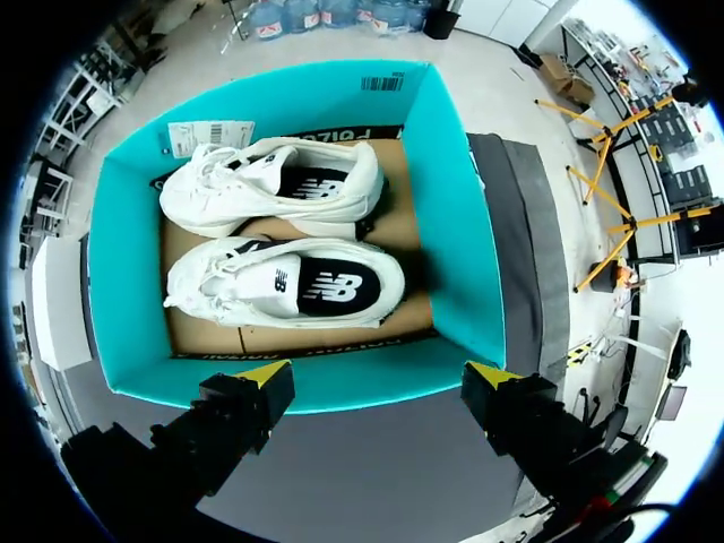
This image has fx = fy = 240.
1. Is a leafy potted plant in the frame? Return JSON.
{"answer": false}
2. distance camera the teal shoebox at column 447, row 204
Answer in mm. No need to be exact. Return JSON.
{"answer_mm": 208}
3. How far is the point at column 550, row 300 from the point at column 541, row 243 in mm? No need to be exact. Return JSON.
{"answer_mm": 99}
